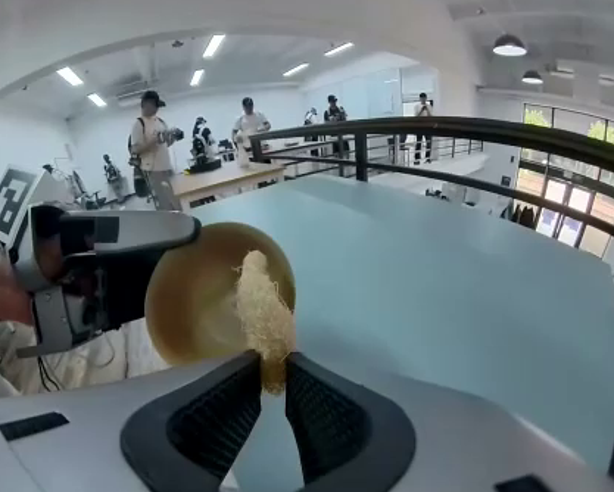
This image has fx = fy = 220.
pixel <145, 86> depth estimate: 4.10m.
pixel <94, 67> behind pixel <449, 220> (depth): 1.93m.
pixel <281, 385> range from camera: 0.10m.
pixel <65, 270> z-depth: 0.12m.
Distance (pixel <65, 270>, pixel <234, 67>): 7.10m.
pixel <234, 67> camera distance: 4.89m.
